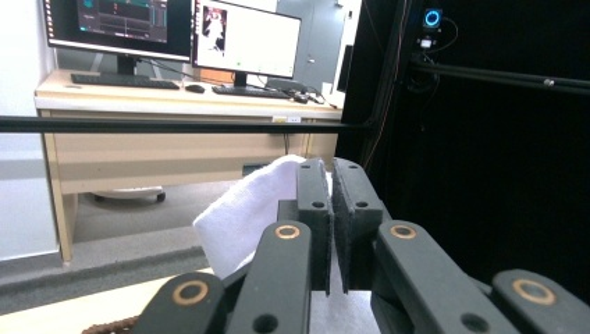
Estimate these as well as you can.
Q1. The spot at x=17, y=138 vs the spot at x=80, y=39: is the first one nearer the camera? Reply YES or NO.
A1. YES

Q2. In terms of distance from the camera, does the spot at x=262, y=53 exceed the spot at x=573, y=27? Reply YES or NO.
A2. YES

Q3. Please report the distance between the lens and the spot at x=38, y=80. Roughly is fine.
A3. 109 cm

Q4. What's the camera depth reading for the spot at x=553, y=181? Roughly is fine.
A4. 107 cm

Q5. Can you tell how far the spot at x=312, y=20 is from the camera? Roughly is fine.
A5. 501 cm

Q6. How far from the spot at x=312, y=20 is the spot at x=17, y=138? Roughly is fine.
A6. 475 cm

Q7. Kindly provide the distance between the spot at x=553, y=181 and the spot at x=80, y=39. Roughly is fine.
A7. 204 cm

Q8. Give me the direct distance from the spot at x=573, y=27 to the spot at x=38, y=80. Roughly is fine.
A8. 187 cm

